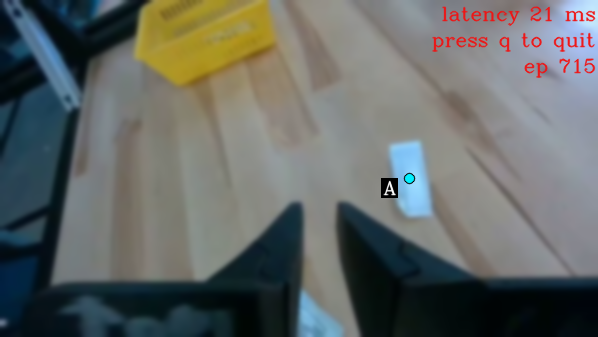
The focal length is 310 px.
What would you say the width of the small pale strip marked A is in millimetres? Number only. 23
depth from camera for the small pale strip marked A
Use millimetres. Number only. 215
